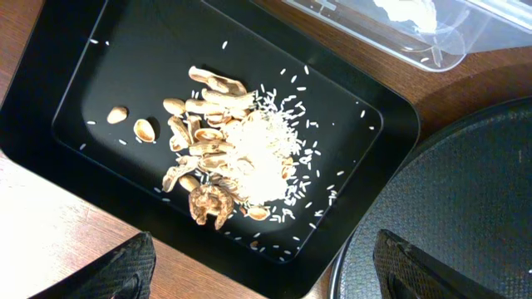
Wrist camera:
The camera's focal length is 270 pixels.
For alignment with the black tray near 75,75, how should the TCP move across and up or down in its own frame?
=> Left: 16.3 centimetres, up: 2.9 centimetres.
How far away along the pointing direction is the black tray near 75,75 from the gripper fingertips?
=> 16.2 centimetres.
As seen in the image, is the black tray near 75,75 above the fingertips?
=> Yes.
